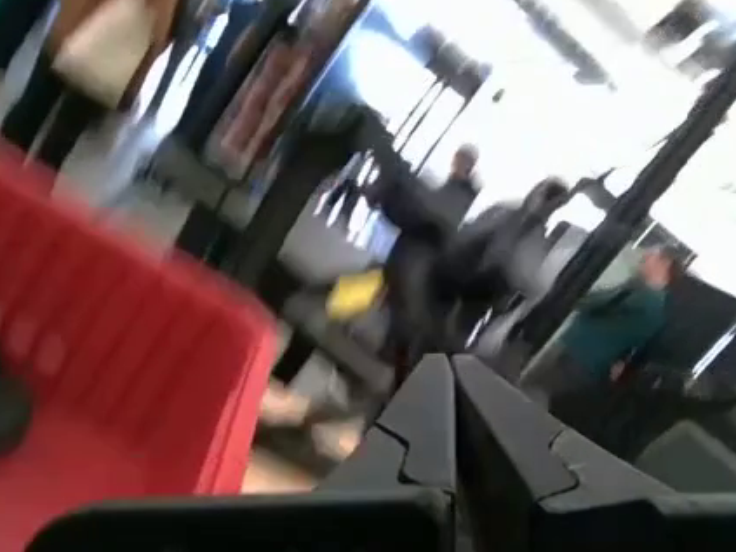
### Between point (227, 350) and point (218, 91), which is further from where the shot was taken? Format: JSON
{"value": "point (218, 91)"}

### How far from point (227, 350) is point (453, 251)? Report lengths in inches. Format: JSON
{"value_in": 9.9}

### Estimate depth: point (194, 192). Report lengths in inches. Format: JSON
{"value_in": 46.6}

### Less than 8 inches from the camera: is that where point (453, 251) is? Format: JSON
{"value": false}

